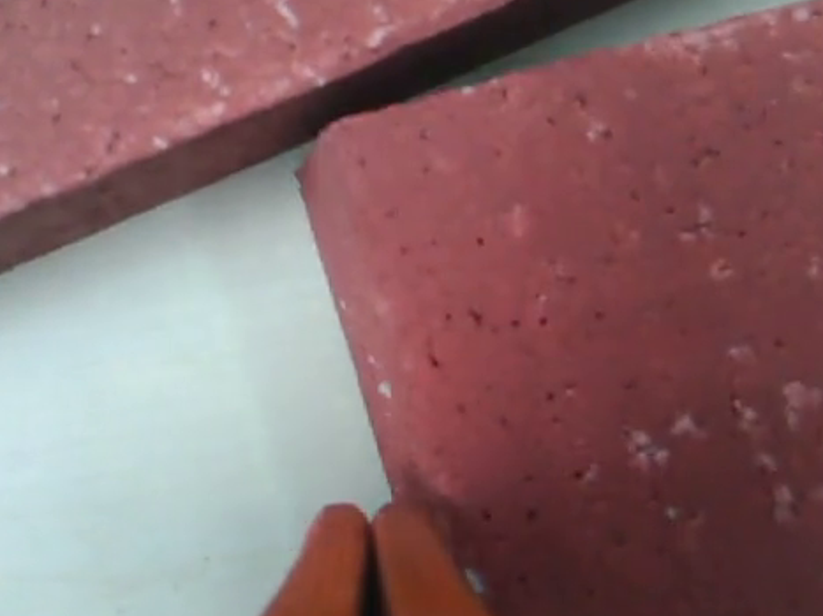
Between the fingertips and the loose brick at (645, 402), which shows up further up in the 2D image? the loose brick at (645, 402)
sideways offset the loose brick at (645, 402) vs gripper 3.8 centimetres right
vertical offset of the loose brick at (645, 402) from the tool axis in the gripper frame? 2.2 centimetres up
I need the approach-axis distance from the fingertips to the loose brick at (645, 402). 0.8 centimetres
